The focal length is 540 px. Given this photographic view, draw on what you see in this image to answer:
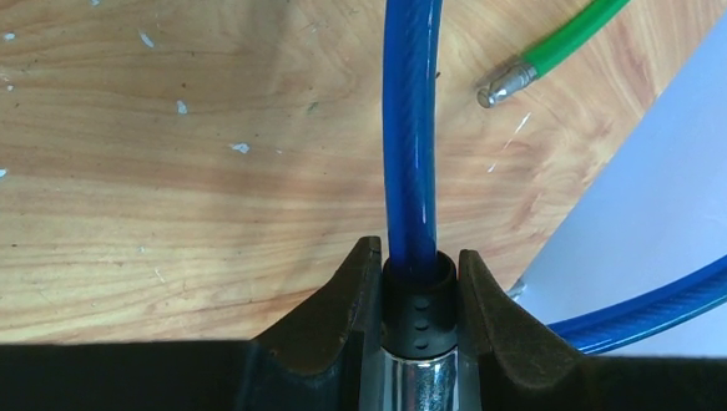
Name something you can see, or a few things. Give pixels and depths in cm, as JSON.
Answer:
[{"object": "chrome lock cylinder", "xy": [419, 399], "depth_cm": 14.8}]

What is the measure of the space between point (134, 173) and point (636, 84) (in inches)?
16.26

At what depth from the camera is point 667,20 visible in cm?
36.8

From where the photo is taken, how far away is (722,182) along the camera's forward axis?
54.7cm

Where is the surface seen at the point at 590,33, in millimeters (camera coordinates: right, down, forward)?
(114, -87, 258)

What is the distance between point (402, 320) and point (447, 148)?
13.6 cm

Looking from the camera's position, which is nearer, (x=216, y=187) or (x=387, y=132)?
(x=387, y=132)

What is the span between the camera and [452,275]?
136mm

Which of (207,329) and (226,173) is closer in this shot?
(226,173)

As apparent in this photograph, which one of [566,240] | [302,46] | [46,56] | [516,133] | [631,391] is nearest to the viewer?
[631,391]

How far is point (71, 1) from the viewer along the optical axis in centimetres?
10.5

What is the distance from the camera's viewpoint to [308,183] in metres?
0.20

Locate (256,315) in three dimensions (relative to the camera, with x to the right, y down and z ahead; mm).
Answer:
(-44, 46, 234)

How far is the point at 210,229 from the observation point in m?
0.18

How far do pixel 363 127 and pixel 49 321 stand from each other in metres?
0.11

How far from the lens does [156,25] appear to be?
0.12 m

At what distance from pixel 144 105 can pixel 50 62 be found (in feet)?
0.07

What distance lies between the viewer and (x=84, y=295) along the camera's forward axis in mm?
159
